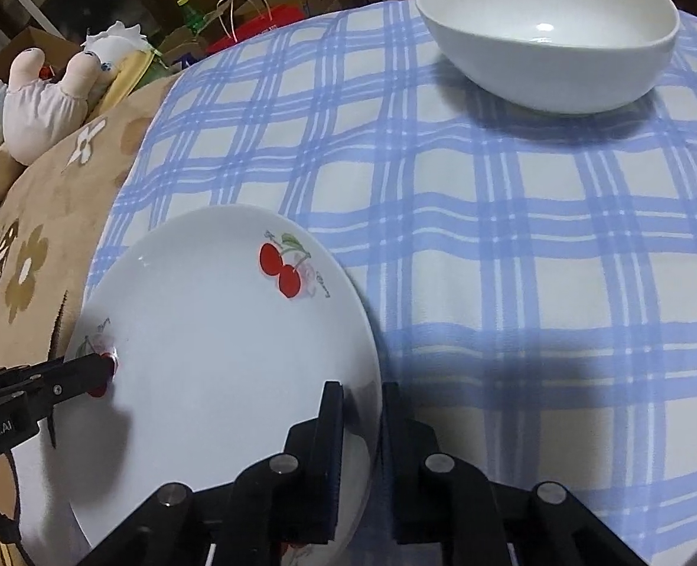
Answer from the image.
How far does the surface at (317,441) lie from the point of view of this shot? Approximately 8.8 cm.
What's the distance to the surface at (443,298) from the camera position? About 12.8 cm.
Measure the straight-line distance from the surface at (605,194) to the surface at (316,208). roughly 13.3 cm
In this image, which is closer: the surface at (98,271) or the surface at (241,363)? Looks like the surface at (241,363).
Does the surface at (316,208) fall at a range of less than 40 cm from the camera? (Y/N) Y
